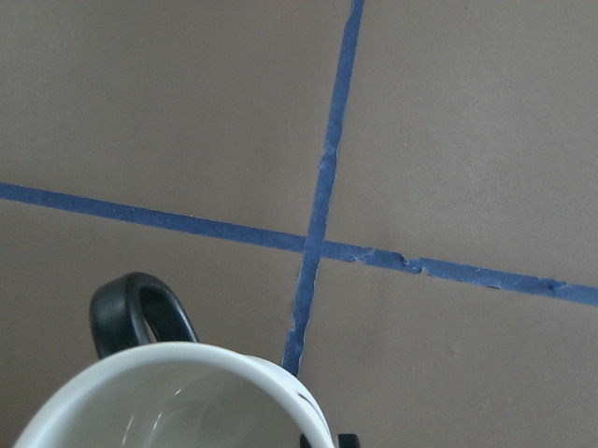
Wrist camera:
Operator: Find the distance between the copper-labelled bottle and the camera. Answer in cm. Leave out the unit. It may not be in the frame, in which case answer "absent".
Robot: absent
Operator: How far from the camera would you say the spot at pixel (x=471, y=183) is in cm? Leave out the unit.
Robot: 24.8
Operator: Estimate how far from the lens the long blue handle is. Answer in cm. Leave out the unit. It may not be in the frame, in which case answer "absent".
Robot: absent
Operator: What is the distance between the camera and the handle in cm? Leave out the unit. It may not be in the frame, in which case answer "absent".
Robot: 13.9
